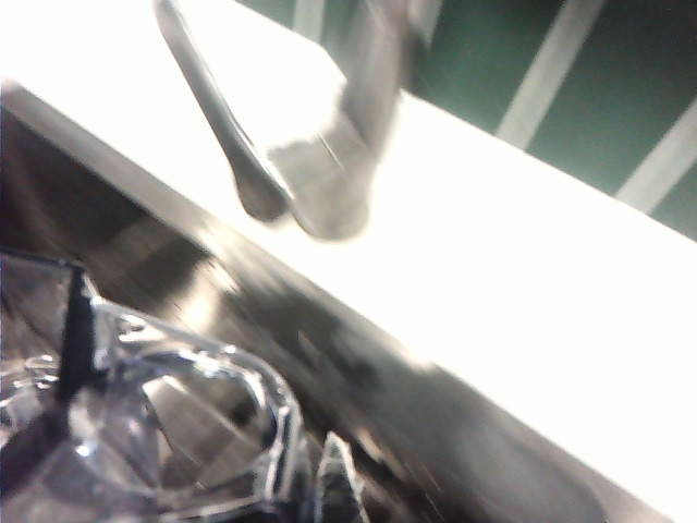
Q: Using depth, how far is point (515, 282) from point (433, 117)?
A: Approximately 11.6cm.
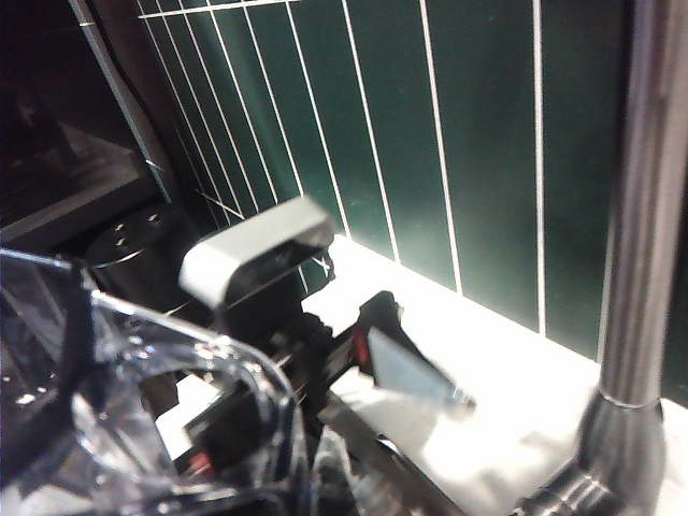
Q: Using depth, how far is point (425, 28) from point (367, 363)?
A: Approximately 20.7cm.
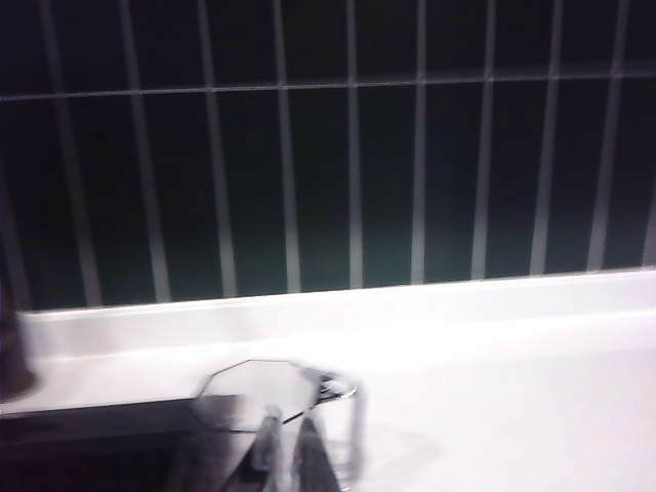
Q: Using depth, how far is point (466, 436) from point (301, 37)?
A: Approximately 41.7cm.
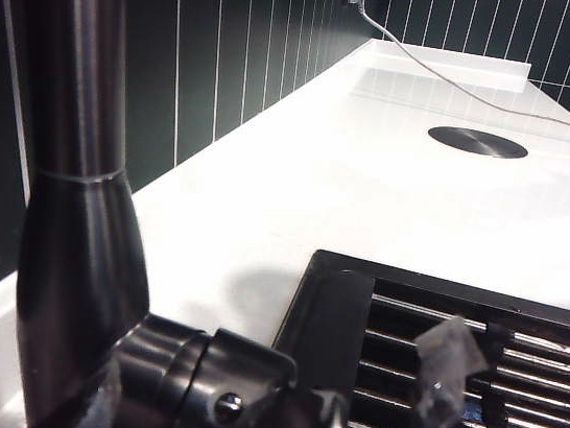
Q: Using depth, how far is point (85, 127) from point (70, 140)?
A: Approximately 0.5cm.
